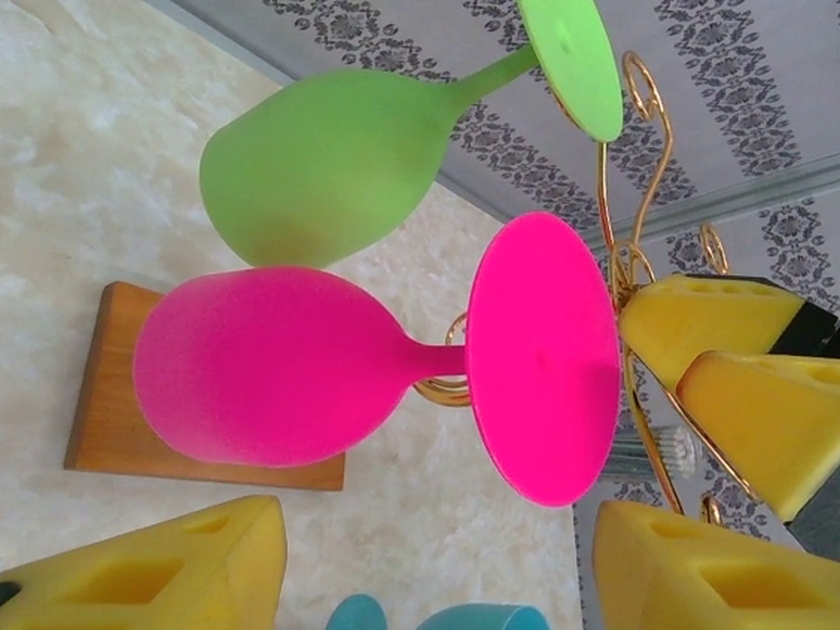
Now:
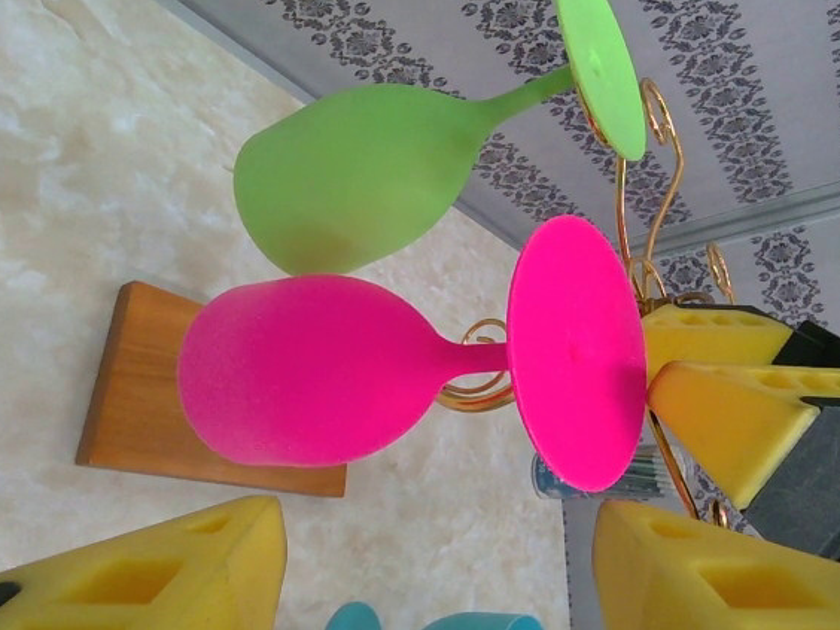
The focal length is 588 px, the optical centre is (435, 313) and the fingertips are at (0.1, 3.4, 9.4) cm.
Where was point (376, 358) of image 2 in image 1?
[341, 362]
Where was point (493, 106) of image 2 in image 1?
[461, 89]
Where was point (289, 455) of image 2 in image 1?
[256, 455]
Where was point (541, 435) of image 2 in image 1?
[501, 446]
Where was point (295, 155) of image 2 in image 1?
[259, 148]
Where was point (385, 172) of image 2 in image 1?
[351, 162]
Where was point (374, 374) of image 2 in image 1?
[340, 379]
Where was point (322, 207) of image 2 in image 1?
[288, 201]
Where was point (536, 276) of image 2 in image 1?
[500, 276]
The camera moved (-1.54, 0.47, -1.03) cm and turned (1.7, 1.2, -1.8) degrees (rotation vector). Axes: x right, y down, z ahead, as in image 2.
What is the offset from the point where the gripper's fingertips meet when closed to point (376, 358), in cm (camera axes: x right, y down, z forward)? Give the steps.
In image 1: (341, 362)
Lens distortion: small
Corrected for the turn = (341, 362) rotated by (-1.7, -1.2, 1.8) degrees = (326, 377)
Parallax in x = 326 - 376 = -50 px
Pixels from centre = 326 - 435 = -109 px
Depth = (focal length × move right - pixels from centre × move ahead) / parallax = (588 × (-1.54) - (-109) × (-1.03)) / (-50) = (-905.52 - 112.27) / (-50) = -1017.79 / (-50) = 20.4 cm
Right of the camera = (x - centre x) × depth / focal length = (376 - 435) × 20.4 / 588 = -2.0 cm
Down from the camera = (y - centre y) × depth / focal length = (358 - 313) × 20.4 / 588 = 1.6 cm
From the fingertips = (right, down, depth) - fingertips = (-2.0, 1.6, 20.4) - (0.1, 3.4, 9.4) = (-2.1, -1.8, 11.0) cm
Would closing now pinch that exact spot? no
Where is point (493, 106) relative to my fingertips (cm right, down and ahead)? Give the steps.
In image 1: (461, 89)
Lens distortion: small
Corrected for the turn = (461, 89) rotated by (-1.7, -1.2, 1.8) degrees = (455, 110)
Parallax in x = 455 - 493 = -38 px
Pixels from centre = 455 - 435 = 20 px
Depth = (focal length × move right - pixels from centre × move ahead) / parallax = (588 × (-1.54) - 20 × (-1.03)) / (-38) = (-905.52 - (-20.6)) / (-38) = -884.92 / (-38) = 23.3 cm
Right of the camera = (x - centre x) × depth / focal length = (493 - 435) × 23.3 / 588 = 2.3 cm
Down from the camera = (y - centre y) × depth / focal length = (106 - 313) × 23.3 / 588 = -8.2 cm
From the fingertips = (right, down, depth) - fingertips = (2.3, -8.2, 23.3) - (0.1, 3.4, 9.4) = (2.2, -11.6, 13.9) cm
Would closing now pinch that exact spot? no
